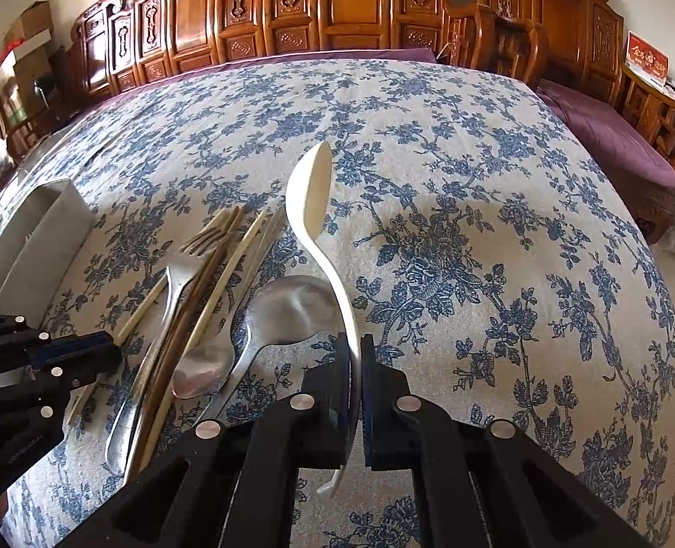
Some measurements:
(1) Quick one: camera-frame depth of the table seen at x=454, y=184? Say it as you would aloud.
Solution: eight inches
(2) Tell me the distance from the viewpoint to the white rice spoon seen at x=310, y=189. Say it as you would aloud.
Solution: six inches
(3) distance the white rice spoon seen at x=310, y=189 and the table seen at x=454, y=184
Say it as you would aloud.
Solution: five inches
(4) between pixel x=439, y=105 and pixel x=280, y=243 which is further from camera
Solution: pixel x=439, y=105
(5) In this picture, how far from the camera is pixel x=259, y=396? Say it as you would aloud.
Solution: five inches
